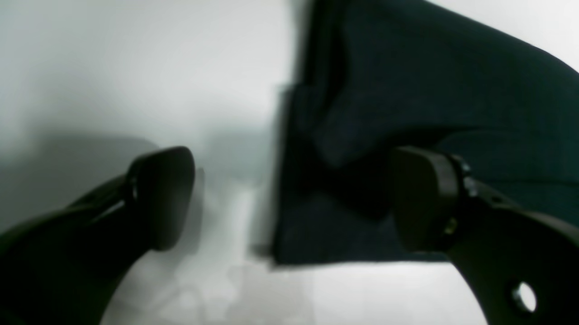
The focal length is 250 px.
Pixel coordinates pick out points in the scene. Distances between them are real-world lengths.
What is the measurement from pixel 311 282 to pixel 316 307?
1.7 cm

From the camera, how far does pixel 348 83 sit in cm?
13.8

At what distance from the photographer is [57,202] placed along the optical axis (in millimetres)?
124

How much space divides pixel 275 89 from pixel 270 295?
127 mm

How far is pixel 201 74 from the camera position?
145 millimetres

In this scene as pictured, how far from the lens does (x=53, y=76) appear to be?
0.416ft

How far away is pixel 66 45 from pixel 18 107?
4.0cm

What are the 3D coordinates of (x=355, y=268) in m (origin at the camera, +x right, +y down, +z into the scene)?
(0.041, 0.069, 0.163)

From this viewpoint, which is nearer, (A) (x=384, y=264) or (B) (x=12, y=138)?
(B) (x=12, y=138)

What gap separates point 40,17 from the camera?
4.97 inches

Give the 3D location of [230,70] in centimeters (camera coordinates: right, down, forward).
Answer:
(-3.9, -5.8, 15.0)

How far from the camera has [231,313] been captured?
14.3cm

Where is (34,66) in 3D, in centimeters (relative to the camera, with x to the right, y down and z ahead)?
(-13.5, -5.2, 12.5)

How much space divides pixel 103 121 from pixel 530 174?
0.888ft

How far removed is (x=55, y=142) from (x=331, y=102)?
14.7 cm

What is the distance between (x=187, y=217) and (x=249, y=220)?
0.035 metres

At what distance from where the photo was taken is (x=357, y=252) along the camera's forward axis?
150mm

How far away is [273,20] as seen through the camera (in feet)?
0.516

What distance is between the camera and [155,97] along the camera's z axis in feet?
0.454
